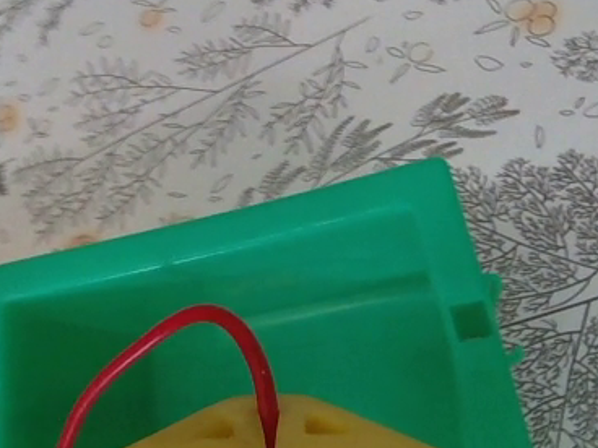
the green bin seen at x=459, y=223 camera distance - 0.13 m
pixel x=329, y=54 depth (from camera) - 0.24 m
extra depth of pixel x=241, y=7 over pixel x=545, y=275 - 0.06 m
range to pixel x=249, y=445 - 0.08 m
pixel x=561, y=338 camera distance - 0.19 m
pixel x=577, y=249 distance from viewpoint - 0.20 m
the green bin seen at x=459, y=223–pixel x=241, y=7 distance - 0.16 m
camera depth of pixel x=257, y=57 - 0.24 m
